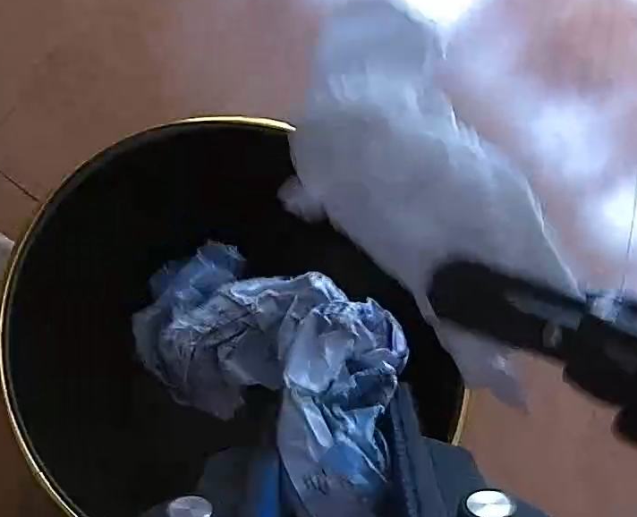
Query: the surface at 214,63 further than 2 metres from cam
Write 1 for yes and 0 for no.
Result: 0
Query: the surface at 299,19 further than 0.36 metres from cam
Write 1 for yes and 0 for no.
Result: 1
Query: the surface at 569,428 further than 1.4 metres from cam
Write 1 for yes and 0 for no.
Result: 0
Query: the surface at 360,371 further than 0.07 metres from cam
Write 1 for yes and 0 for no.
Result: 1
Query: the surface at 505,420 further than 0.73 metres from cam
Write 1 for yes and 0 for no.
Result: 0
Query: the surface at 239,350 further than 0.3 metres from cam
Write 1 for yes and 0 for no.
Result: 0
